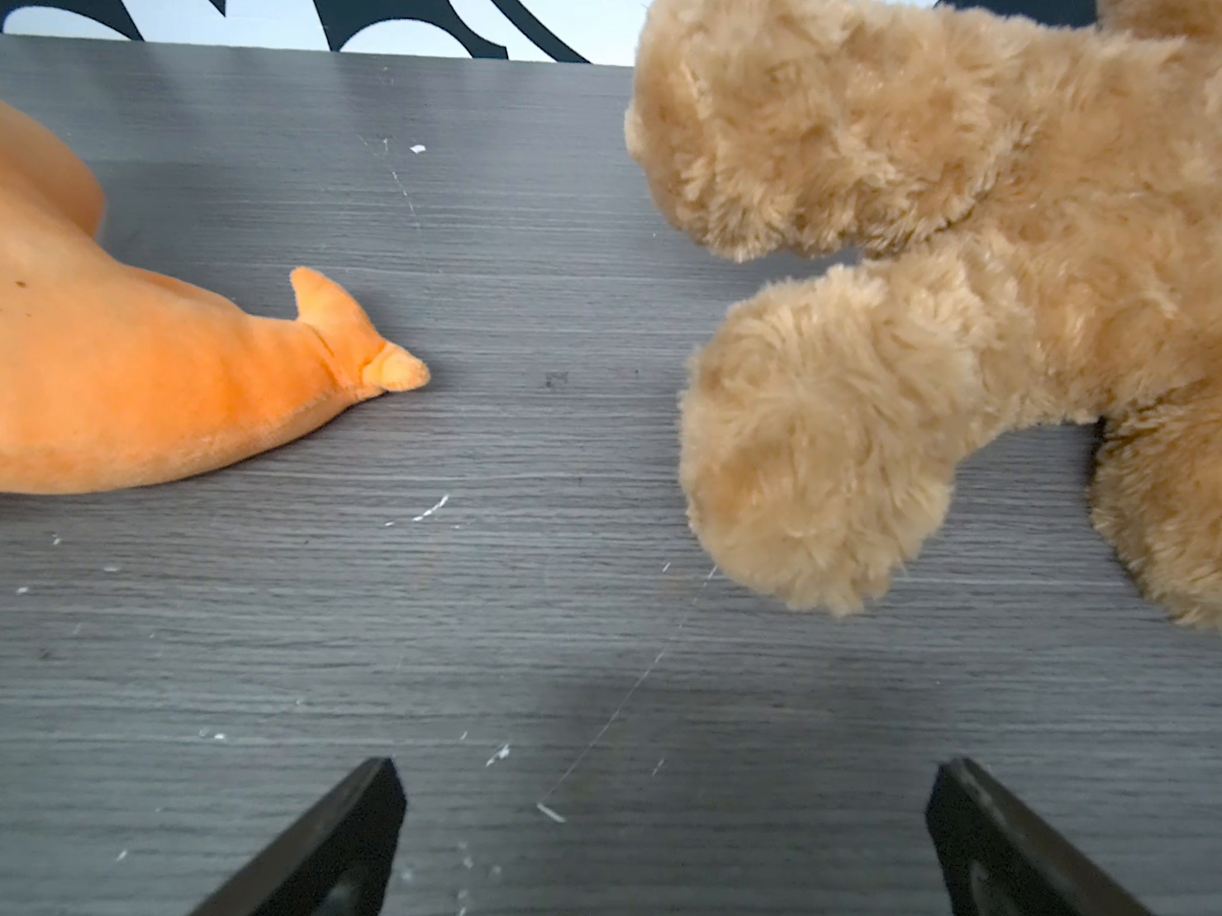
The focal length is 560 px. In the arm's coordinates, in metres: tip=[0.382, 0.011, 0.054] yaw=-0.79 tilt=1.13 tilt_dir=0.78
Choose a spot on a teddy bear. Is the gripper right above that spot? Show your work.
Teddy bear: at (1029, 310)
Going straight down, the gripper lands at: (679, 822)
Error right in the picture: about 0.084 m
Error up in the picture: about 0.093 m
Picture right, in the arm's axes = (cos(yaw), sin(yaw)) = (cos(-0.79), sin(-0.79)) = (0.704, -0.710)
Picture up, in the arm's axes = (-sin(yaw), cos(yaw)) = (0.710, 0.704)
Move = error right * picture right + error up * picture up = 0.084 * (0.704, -0.710) + 0.093 * (0.710, 0.704) = (0.125, 0.006) m
New position = tip + move = (0.382, 0.011) + (0.125, 0.006) = (0.507, 0.017) m
Distance to move = sqrt(0.125^2 + 0.006^2) = 0.125 m
Lined up (within 0.02 m)? 0.125 >= 0.02, so no
